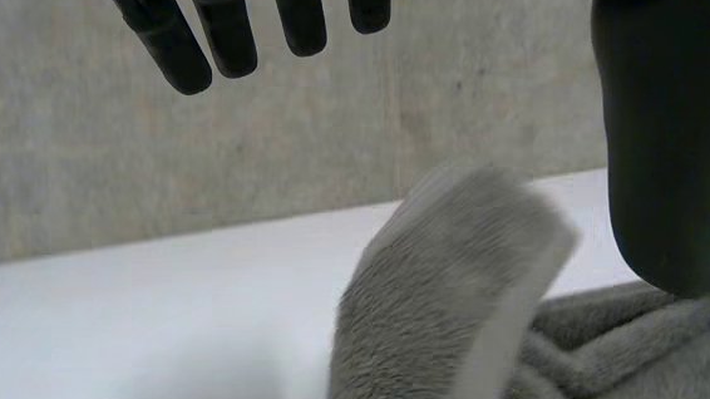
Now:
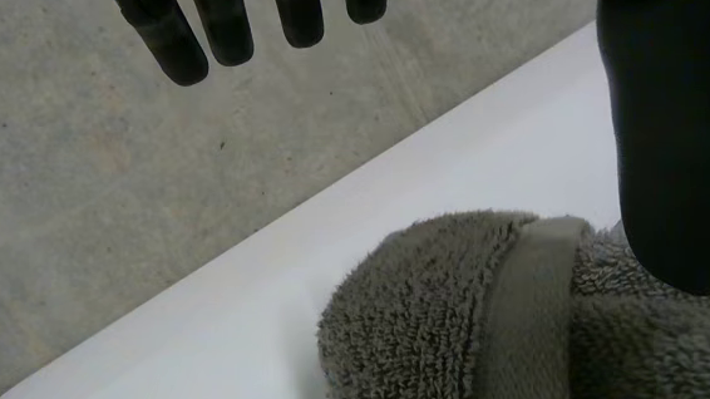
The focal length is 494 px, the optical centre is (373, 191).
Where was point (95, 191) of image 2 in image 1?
[124, 141]
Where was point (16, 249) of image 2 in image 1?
[39, 159]
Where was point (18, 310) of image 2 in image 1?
[14, 207]
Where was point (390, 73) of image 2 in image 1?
[390, 150]
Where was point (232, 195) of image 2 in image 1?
[228, 189]
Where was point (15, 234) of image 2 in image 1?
[45, 147]
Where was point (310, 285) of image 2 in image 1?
[271, 287]
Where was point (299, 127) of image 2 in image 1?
[303, 160]
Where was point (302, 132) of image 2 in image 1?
[304, 165]
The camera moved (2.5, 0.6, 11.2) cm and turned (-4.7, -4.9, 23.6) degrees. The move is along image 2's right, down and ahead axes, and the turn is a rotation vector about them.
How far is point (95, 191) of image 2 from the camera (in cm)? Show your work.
Same point in image 1: (124, 141)
Lens distortion: small
Corrected for the turn = (124, 141) rotated by (4.7, 4.9, -23.6) degrees = (166, 196)
Disparity in x = 166 - 95 = 71 px
Pixels from centre = 166 - 373 = -207 px
Depth = (focal length * move right - pixels from centre * move ahead) / disparity = (494 * 2.5 - (-207) * 11.2) / 71 = (1235 - (-2318.4)) / 71 = 3553.4 / 71 = 50.0 cm
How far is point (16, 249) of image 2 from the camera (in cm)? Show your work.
Same point in image 1: (39, 159)
Lens distortion: small
Corrected for the turn = (39, 159) rotated by (4.7, 4.9, -23.6) degrees = (103, 243)
Disparity in x = 103 - 16 = 87 px
Pixels from centre = 103 - 373 = -270 px
Depth = (focal length * move right - pixels from centre * move ahead) / disparity = (494 * 2.5 - (-270) * 11.2) / 87 = (1235 - (-3024)) / 87 = 4259 / 87 = 49.0 cm
